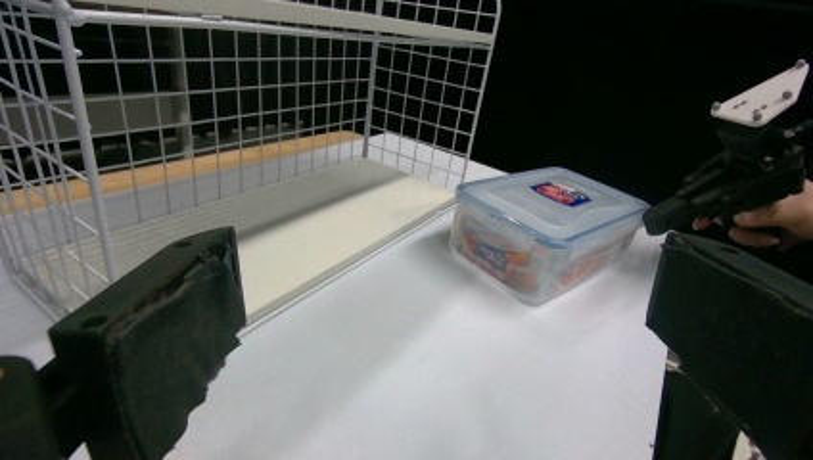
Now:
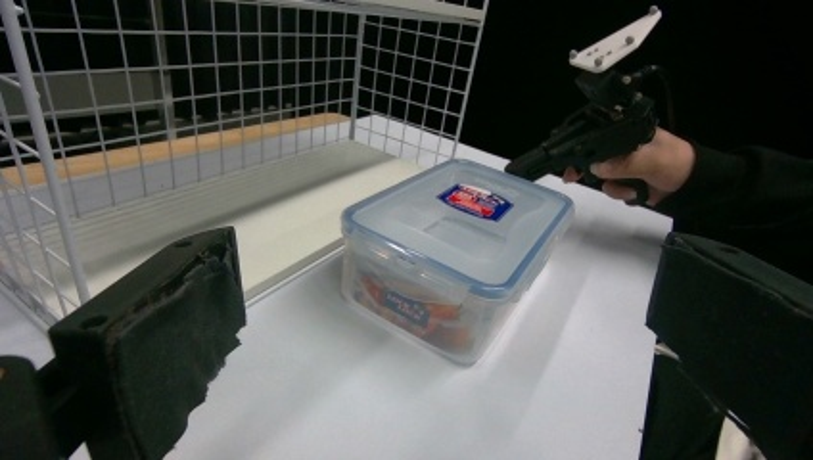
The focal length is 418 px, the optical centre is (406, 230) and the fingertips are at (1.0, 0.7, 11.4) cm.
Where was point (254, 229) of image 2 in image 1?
[274, 244]
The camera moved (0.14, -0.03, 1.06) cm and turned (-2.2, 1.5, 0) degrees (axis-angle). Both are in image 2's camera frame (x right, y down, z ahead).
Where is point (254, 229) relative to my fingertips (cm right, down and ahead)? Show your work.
Same point in image 1: (274, 244)
Lens distortion: small
Without the rotation = (274, 244) rotated by (2.2, -1.5, 0) degrees = (262, 228)
Shift in x = 262 − 254 = 8 px, too small to triangulate
Depth by eye ≈ 34.2 cm
Right of the camera ≈ -12.6 cm
Down from the camera ≈ -0.1 cm
From the fingertips = (right, down, depth) − fingertips = (-12.6, -0.1, 34.2) − (1.0, 0.7, 11.4) = (-13.6, -0.8, 22.8) cm
If I closed now, would that point be between the fingertips? no
